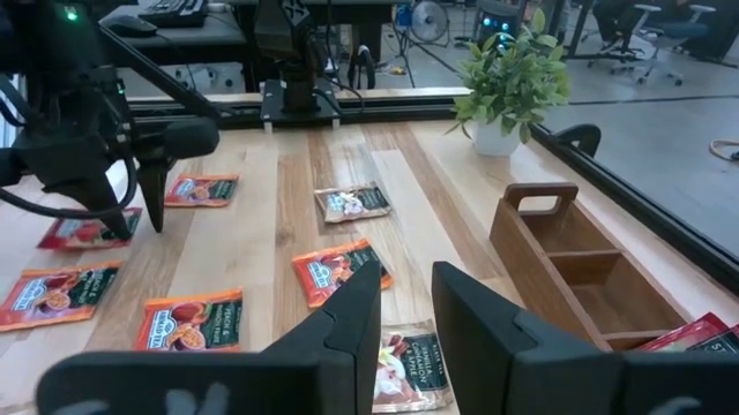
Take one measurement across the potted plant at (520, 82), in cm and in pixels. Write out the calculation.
Real span ≈ 14.3 cm
Edges: (456, 118), (560, 61)
Span in the image = √((560 - 456)² + (118 - 61)²) = 119 px
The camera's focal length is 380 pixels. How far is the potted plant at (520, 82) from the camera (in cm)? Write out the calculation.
Depth = focal length × real span / span in the image = 380 × 14.3 / 119 = 45.7 cm
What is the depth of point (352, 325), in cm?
6.7
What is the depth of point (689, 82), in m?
3.722
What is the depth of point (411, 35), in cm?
473.7
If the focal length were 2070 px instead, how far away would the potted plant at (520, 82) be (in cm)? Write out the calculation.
Depth = focal length × real span / span in the image = 2070 × 14.3 / 119 = 248.7 cm
